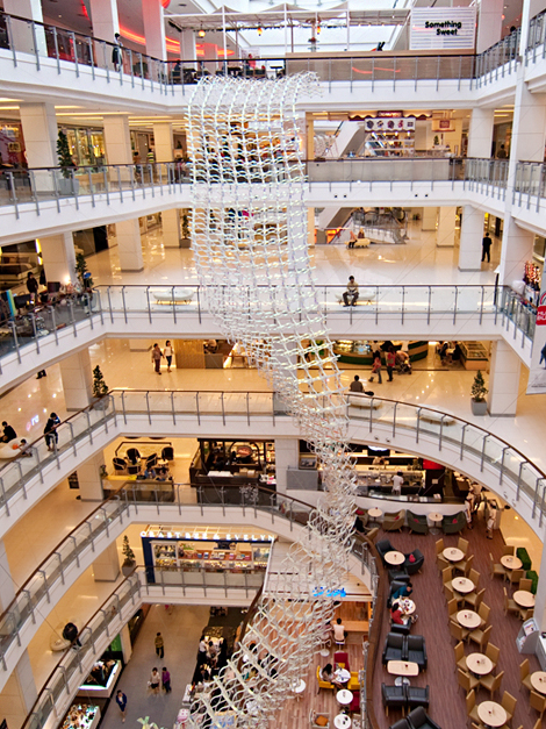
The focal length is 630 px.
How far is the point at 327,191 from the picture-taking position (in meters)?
18.0

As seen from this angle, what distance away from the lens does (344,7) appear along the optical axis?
33.0m

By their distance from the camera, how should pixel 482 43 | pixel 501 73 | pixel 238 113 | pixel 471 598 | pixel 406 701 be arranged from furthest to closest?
pixel 482 43 > pixel 501 73 > pixel 471 598 > pixel 406 701 > pixel 238 113

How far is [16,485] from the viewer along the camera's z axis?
40.4ft

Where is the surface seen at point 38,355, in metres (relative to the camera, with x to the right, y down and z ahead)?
(-4.88, -0.20, 13.07)

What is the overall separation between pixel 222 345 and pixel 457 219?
34.5 feet

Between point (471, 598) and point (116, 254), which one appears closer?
point (471, 598)

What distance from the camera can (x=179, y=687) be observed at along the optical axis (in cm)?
1743

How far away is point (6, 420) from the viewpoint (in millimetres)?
15913

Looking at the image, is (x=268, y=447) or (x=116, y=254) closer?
(x=268, y=447)

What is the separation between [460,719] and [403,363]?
10016mm

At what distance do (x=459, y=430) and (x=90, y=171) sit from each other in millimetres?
10084

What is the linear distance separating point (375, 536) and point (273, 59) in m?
13.5

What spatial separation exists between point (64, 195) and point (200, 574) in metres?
10.7

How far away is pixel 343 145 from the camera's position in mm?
24207

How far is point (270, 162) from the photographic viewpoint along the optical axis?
7.50 meters

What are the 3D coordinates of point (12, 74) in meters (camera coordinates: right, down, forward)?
(-4.74, -5.26, 11.31)

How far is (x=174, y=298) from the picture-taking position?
15802 millimetres

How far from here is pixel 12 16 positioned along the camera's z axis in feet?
36.3

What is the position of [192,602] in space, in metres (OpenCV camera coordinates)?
(-2.28, 6.73, 17.85)

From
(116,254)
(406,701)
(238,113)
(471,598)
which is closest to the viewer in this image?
(238,113)

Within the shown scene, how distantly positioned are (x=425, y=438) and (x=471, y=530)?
2666mm

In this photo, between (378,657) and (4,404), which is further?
(4,404)
